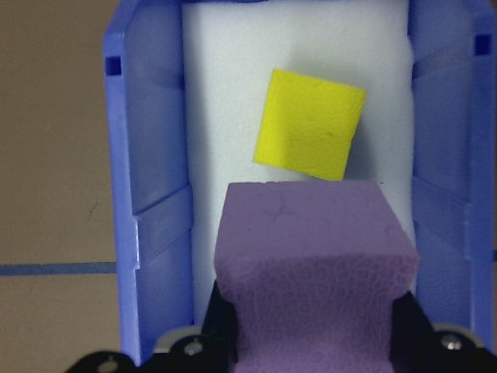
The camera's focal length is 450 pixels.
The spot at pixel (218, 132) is 3 cm above the table.
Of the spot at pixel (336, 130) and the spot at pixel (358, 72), the spot at pixel (336, 130) is higher.
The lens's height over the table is 37 cm.
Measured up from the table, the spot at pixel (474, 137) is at 13 cm.
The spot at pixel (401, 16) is 3 cm above the table.
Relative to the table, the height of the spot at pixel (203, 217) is 3 cm.
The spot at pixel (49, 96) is 0 cm above the table.
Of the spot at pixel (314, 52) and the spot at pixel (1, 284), the spot at pixel (1, 284) is lower.
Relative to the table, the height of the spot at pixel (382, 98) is 3 cm.
